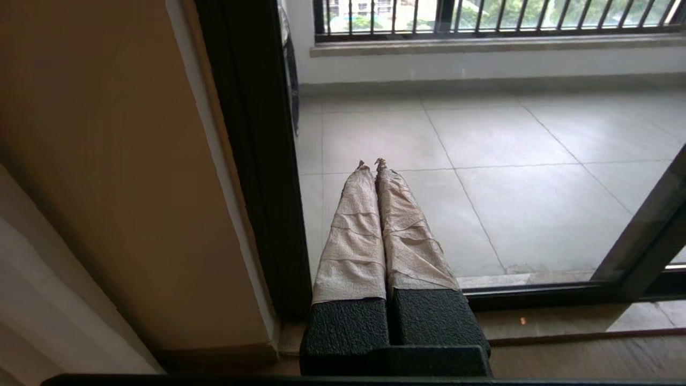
Depth to pixel (22, 115), please. Give it in cm. Digits only.
Answer:
49.1
how far apart pixel (120, 39) and pixel (68, 147)
Give it in cm. Digits only.
Answer:
21.4
Estimate the camera's range to pixel (134, 69). Give it in cm. Digits only.
Answer:
44.9
Between pixel (131, 133) and pixel (120, 39), which is at greater depth?
Answer:
pixel (131, 133)
